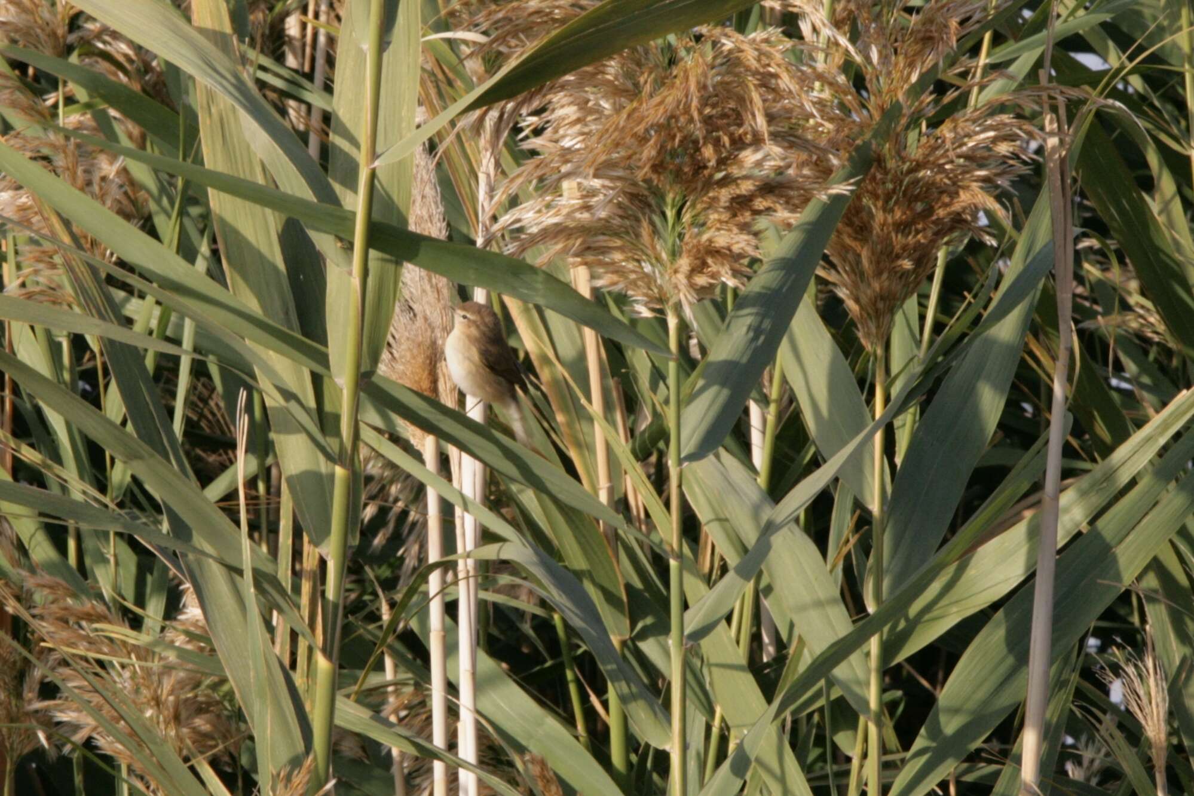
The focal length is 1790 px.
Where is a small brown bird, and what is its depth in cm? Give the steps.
Pixel: (485, 362)
Opposite edges: (459, 306), (524, 444)
Span in the image = sqrt((524 - 459)^2 + (444 - 306)^2) = 153 px
Actual span ≈ 12.7 cm
Depth = focal length * actual span / span in the image = 1790 * 12.7 / 153 = 148.6 cm
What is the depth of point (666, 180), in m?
1.130
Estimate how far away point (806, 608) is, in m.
1.283
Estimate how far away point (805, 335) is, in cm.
133.2
